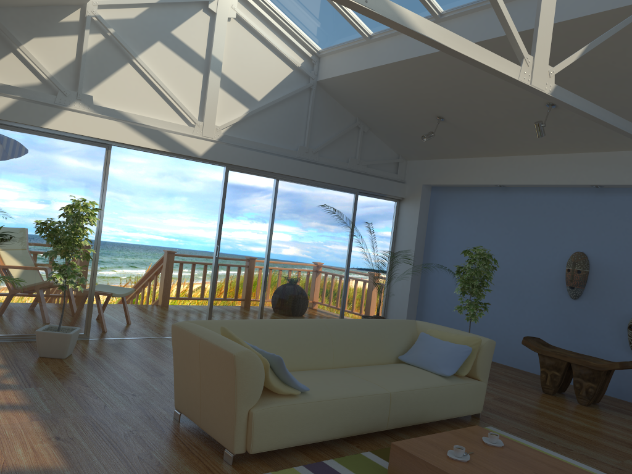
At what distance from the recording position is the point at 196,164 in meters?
12.6

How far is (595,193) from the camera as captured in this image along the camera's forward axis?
6.04 meters

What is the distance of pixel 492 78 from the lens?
542 cm

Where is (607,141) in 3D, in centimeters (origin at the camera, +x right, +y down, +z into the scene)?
(299, -98, 562)

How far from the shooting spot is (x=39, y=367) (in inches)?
173

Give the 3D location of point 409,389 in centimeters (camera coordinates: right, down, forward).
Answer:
(65, 106, 380)

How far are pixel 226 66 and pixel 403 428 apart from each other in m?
4.33

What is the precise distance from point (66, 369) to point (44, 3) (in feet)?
10.7

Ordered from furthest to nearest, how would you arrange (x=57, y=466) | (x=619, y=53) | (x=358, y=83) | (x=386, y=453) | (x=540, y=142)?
(x=358, y=83) > (x=540, y=142) > (x=619, y=53) > (x=386, y=453) > (x=57, y=466)

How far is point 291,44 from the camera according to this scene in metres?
6.73

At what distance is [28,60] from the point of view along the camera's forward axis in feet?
16.4

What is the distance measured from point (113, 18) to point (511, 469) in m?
5.22

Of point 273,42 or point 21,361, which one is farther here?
point 273,42

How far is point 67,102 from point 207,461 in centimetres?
375

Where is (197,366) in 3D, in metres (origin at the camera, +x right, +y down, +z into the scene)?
(-0.72, 0.79, 3.31)

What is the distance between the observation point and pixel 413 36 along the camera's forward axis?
7.81 ft

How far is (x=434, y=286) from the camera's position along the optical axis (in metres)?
7.69

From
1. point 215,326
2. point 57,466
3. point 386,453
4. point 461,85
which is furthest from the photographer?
point 461,85

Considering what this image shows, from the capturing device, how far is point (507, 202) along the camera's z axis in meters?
6.90

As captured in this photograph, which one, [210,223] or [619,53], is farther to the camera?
[210,223]

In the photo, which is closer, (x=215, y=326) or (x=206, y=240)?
(x=215, y=326)

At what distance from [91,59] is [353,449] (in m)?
4.34

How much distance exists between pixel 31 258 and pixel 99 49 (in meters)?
2.13
